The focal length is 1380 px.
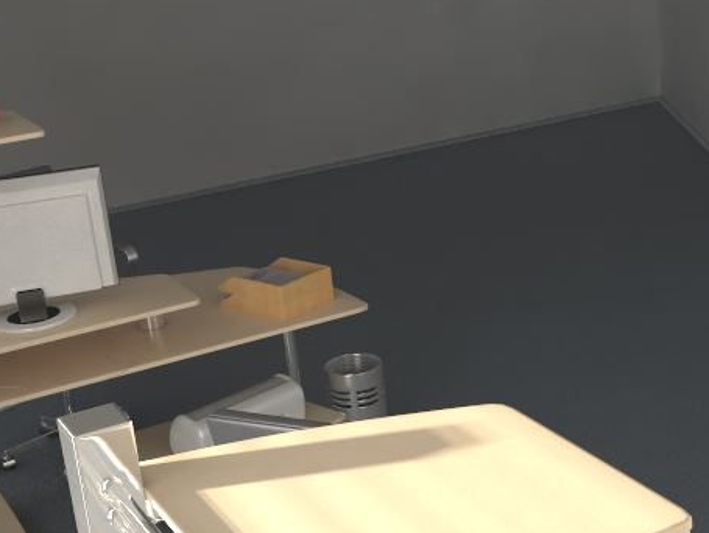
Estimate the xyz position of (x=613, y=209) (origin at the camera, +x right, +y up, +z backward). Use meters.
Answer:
(1.48, 0.33, -7.83)

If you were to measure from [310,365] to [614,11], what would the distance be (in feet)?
17.1

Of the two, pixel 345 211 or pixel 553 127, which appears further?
pixel 553 127

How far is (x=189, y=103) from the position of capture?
8.91 meters

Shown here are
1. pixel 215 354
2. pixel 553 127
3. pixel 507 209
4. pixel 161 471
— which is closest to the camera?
pixel 161 471

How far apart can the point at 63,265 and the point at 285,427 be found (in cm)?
153

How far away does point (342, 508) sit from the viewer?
5.26 feet

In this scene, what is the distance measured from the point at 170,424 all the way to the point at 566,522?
11.5 ft

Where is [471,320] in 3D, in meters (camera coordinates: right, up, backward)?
(0.54, -0.25, -6.36)

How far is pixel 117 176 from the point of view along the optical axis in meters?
8.82

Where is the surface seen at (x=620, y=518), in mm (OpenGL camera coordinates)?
(295, -279, -1506)

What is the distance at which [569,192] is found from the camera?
827 centimetres

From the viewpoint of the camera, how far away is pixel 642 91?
1046 centimetres

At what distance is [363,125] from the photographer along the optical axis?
9482mm

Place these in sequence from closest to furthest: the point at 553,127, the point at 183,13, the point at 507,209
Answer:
1. the point at 507,209
2. the point at 183,13
3. the point at 553,127

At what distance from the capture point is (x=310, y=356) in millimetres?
6144

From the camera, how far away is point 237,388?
588 cm

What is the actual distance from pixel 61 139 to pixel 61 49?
54 cm

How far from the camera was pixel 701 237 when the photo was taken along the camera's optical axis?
7.17 metres

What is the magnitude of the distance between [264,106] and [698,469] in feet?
16.7

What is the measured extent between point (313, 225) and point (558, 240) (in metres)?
1.53

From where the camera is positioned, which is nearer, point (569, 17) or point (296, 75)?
point (296, 75)

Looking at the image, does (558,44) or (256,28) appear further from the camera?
(558,44)
